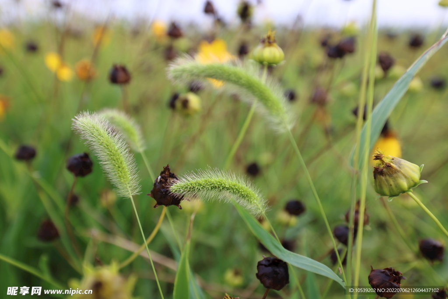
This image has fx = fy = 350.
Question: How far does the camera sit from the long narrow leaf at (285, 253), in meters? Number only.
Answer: 0.128

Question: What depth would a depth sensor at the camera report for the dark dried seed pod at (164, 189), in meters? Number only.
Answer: 0.119

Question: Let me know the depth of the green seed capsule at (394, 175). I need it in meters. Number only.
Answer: 0.124

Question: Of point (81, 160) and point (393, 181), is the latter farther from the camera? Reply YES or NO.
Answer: NO

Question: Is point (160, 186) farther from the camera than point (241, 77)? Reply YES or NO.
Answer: NO

